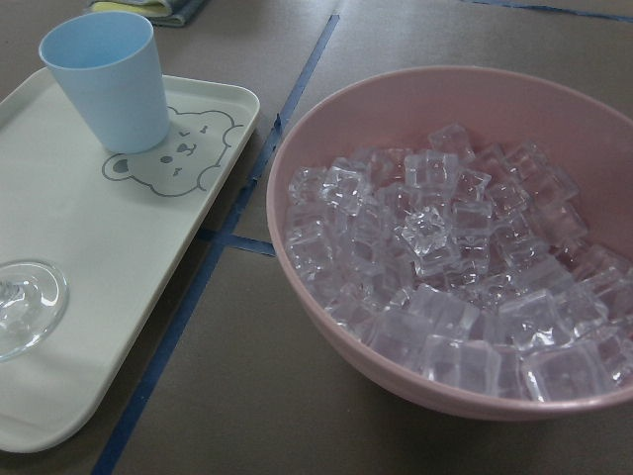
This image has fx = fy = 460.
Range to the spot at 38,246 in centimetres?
31.2
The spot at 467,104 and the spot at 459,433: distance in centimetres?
18.8
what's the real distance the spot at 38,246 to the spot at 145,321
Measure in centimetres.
10.8
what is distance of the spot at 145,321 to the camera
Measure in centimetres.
27.0
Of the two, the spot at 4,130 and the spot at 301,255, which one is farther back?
spot at 4,130
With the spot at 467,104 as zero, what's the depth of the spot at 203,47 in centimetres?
18.6
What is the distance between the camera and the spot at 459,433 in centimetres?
23.6
